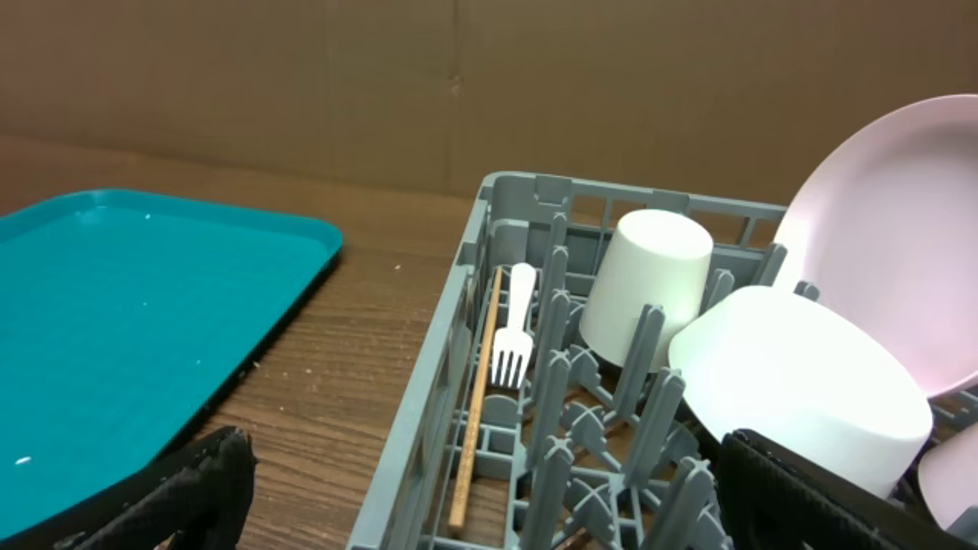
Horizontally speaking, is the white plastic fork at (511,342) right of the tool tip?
Yes.

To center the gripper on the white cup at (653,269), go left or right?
right

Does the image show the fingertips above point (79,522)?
Yes.

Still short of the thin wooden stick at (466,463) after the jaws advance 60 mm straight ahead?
Yes.

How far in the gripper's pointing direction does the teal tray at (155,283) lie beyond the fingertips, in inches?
11

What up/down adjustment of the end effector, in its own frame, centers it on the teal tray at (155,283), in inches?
down by 4

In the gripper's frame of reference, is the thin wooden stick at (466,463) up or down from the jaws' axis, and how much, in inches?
down by 5

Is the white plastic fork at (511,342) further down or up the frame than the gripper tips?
Up.

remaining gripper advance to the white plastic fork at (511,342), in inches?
8

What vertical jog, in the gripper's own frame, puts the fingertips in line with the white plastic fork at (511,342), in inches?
down by 4

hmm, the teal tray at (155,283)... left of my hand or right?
left

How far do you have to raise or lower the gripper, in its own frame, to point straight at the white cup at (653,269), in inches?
down by 2

